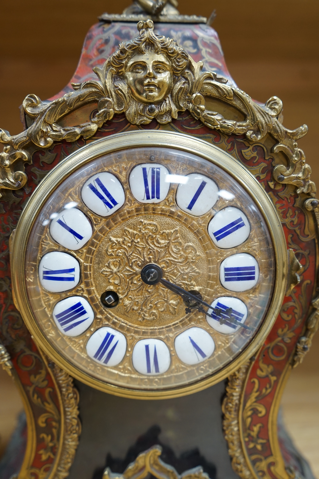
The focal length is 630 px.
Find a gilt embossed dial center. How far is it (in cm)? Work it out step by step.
Location: (159, 252)
Endpoints: (92, 284), (209, 245)
Size in the image = √((209 − 92)² + (284 − 245)²) = 123 px
Actual size ≈ 6.7 cm
Distance from the camera = focal length × actual size ÷ size in the image = 630 × 6.7 ÷ 123 = 34.3 cm
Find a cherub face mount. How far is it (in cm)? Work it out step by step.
Location: (150, 76)
Endpoints: (141, 21), (159, 122)
Size in the image = √((159 − 141)² + (122 − 21)²) = 103 px
Actual size ≈ 5.5 cm
Distance from the camera = focal length × actual size ÷ size in the image = 630 × 5.5 ÷ 103 = 33.6 cm
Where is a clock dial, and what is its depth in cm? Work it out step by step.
Location: (171, 255)
Endpoints: (26, 283), (273, 253)
Size in the image = √((273 − 26)² + (283 − 253)²) = 249 px
Actual size ≈ 13.5 cm
Distance from the camera = focal length × actual size ÷ size in the image = 630 × 13.5 ÷ 249 = 34.2 cm
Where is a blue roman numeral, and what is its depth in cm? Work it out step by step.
Location: (225, 316)
Endpoints: (214, 306), (241, 321)
Size in the image = √((241 − 214)² + (321 − 306)²) = 31 px
Actual size ≈ 1.7 cm
Distance from the camera = focal length × actual size ÷ size in the image = 630 × 1.7 ÷ 31 = 34.5 cm
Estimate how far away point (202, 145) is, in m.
0.347
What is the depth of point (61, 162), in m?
0.346
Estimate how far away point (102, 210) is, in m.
0.338
